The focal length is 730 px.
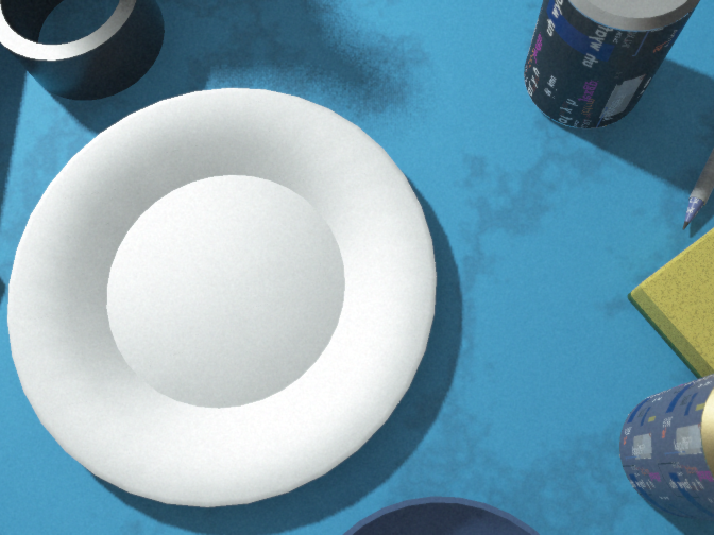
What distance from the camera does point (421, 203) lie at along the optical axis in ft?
1.452

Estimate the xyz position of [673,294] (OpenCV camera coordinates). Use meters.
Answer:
(0.169, 0.015, 0.389)

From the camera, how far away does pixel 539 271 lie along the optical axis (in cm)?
42.6

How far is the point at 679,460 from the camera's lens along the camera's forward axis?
1.006ft

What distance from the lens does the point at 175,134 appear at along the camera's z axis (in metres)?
0.452

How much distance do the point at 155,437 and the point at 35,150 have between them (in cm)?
20.5

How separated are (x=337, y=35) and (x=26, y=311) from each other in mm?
258

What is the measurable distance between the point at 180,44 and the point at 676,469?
15.26 inches

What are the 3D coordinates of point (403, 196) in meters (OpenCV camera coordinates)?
(0.027, -0.041, 0.426)

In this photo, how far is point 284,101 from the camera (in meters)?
0.448

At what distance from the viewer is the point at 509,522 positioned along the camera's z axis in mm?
363

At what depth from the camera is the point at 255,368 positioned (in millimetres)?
416

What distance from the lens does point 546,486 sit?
15.44 inches

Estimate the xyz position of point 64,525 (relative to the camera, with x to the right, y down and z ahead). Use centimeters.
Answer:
(-16.1, 14.2, 40.3)

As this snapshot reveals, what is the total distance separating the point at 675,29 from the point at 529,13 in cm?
13.5

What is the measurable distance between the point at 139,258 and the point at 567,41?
27.2 centimetres

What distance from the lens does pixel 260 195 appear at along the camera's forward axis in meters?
0.446

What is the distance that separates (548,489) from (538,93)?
23.0cm

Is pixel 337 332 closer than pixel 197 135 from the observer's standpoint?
Yes
